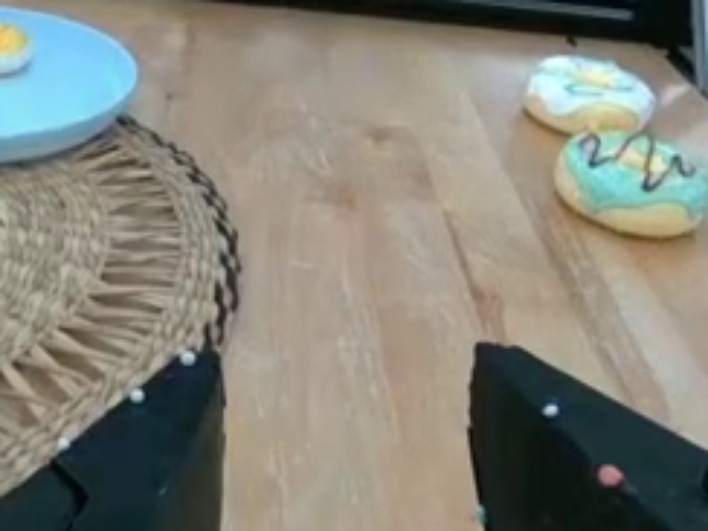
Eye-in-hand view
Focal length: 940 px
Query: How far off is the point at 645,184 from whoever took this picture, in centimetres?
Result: The camera is 50.3 cm from the point at 645,184.
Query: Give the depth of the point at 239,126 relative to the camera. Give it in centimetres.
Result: Depth: 54.8 cm.
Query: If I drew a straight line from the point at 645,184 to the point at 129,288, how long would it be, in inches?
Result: Close to 10.8 in.
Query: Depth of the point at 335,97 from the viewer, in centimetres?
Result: 60.3 cm or so.
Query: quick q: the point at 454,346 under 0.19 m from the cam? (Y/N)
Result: N
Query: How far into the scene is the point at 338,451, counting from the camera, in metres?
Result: 0.346 m.
